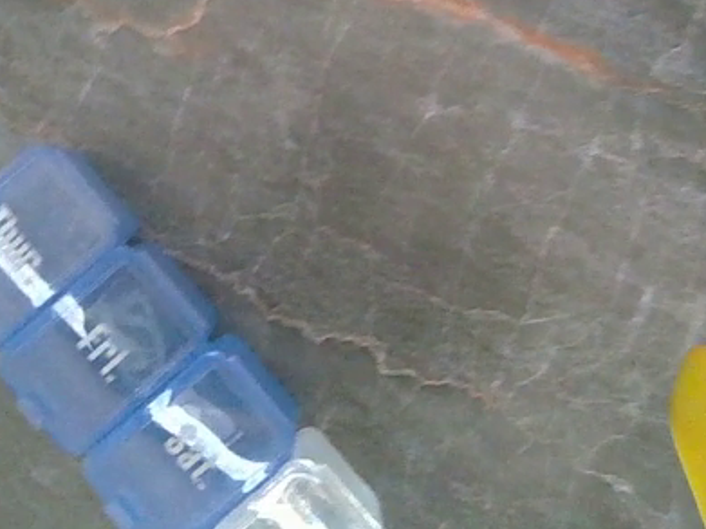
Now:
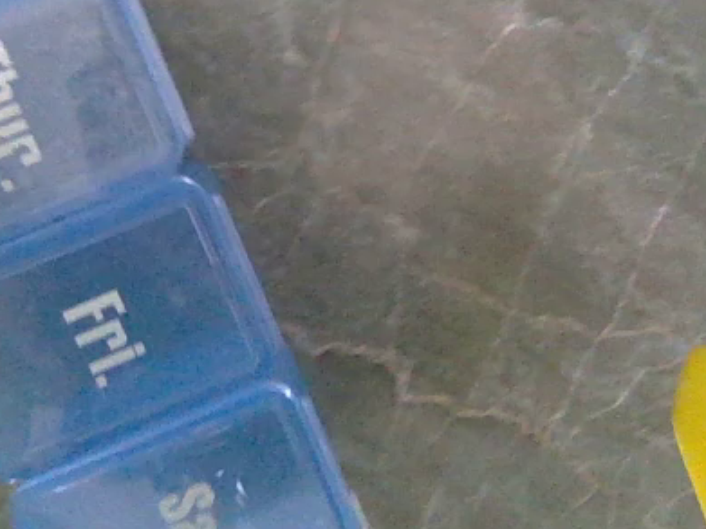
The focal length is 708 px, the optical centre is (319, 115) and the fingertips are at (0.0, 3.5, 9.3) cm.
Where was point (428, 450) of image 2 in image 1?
[405, 410]
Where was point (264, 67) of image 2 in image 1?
[272, 152]
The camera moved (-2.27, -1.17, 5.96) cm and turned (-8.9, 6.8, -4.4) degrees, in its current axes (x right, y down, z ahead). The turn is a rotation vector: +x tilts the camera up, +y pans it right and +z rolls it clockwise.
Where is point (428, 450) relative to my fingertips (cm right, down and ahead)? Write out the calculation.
Match in image 1: (405, 410)
Lens distortion: small
With the camera's turn undone = (405, 410) rotated by (8.9, -6.8, 4.4) degrees = (301, 289)
Shift in y = 289 - 450 = -161 px
Pixels from centre = 289 - 115 = 174 px
Depth = (focal length * move down - pixels from centre * move ahead) / shift = (708 * (-1.17) - 174 * 5.96) / (-161) = (-828.36 - 1037.04) / (-161) = -1865.4 / (-161) = 11.6 cm
Right of the camera = (x - centre x) * depth / focal length = (428 - 319) * 11.6 / 708 = 1.8 cm
Down from the camera = (y - centre y) * depth / focal length = (450 - 115) * 11.6 / 708 = 5.5 cm
Offset = (right, down, depth) - fingertips = (1.8, 5.5, 11.6) - (0.0, 3.5, 9.3) = (1.8, 2.0, 2.3) cm
Between the fingers? no
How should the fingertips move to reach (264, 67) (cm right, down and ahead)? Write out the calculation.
Match in image 1: (272, 152)
Lens distortion: small
With the camera's turn undone = (272, 152) rotated by (8.9, -6.8, 4.4) degrees = (188, 34)
Shift in x = 188 - 264 = -76 px
Pixels from centre = 188 - 319 = -131 px
Depth = (focal length * move right - pixels from centre * move ahead) / shift = (708 * (-2.27) - (-131) * 5.96) / (-76) = (-1607.16 - (-780.76)) / (-76) = -826.4 / (-76) = 10.9 cm
Right of the camera = (x - centre x) * depth / focal length = (264 - 319) * 10.9 / 708 = -0.8 cm
Down from the camera = (y - centre y) * depth / focal length = (67 - 115) * 10.9 / 708 = -0.7 cm
Offset = (right, down, depth) - fingertips = (-0.8, -0.7, 10.9) - (0.0, 3.5, 9.3) = (-0.8, -4.2, 1.6) cm
Between the fingers? no
